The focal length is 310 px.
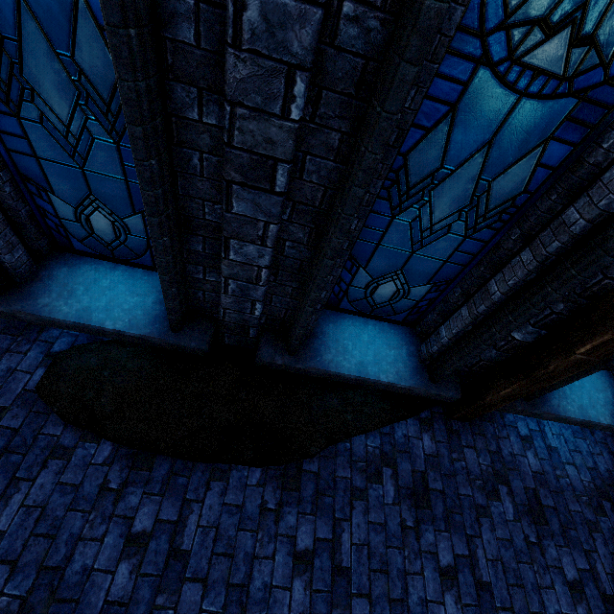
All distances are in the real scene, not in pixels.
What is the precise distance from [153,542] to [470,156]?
4098mm

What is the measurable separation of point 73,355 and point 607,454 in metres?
7.13

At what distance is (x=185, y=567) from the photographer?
2666mm

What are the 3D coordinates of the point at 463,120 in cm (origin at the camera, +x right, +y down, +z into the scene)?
(105, -125, 206)

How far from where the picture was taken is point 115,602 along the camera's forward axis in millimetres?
2453

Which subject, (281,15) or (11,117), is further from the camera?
(11,117)

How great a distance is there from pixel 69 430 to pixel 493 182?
4438 millimetres

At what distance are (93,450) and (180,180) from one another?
2.72 m

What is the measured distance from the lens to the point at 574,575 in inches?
132

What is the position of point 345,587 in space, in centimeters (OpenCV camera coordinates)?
(36, 259, 284)

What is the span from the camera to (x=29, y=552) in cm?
250

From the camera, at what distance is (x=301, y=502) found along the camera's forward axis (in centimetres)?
315

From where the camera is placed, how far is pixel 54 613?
235 centimetres

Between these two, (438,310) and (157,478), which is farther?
(438,310)

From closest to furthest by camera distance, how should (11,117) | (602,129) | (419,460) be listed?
1. (602,129)
2. (11,117)
3. (419,460)

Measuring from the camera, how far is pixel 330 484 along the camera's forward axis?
3.31 metres

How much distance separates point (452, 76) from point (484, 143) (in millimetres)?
523

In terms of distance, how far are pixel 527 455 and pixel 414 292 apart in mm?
2810

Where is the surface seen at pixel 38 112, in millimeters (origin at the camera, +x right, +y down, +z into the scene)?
(-1977, -1432, 2264)

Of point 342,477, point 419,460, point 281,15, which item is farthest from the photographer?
point 419,460

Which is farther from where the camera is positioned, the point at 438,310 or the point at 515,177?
the point at 438,310

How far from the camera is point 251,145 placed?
1.85 m

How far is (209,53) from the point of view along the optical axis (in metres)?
1.57
